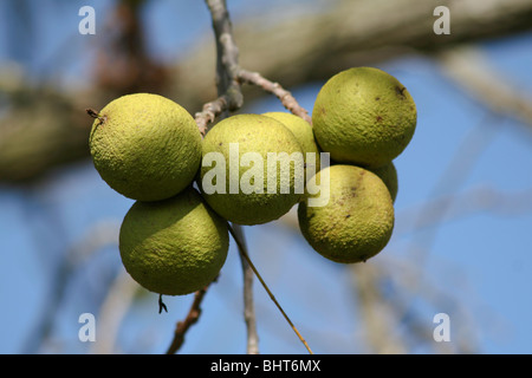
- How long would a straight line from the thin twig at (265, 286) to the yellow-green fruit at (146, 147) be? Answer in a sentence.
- It comes to 8 cm.
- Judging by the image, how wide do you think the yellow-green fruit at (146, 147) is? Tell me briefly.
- Roughly 5 cm.
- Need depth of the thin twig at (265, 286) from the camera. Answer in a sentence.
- It's roughly 43 cm from the lens.
